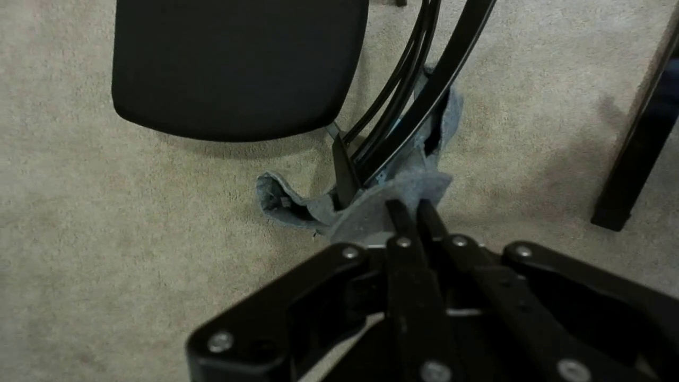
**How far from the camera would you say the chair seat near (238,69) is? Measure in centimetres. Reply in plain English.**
The chair seat near (238,69) sits about 65.5 centimetres away.

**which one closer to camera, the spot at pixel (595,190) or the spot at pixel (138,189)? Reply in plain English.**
Pretty sure it's the spot at pixel (595,190).

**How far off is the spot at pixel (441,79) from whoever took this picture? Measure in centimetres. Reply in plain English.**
Somewhere near 25.8 centimetres.

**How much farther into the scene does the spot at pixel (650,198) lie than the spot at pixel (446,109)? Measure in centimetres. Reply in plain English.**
Estimated 78.1 centimetres.

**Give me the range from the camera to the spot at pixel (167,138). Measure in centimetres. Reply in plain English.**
I'd estimate 119.6 centimetres.

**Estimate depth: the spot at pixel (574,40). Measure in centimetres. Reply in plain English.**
About 100.7 centimetres from the camera.

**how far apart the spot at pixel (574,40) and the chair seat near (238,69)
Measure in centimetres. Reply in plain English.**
It's about 87.1 centimetres.

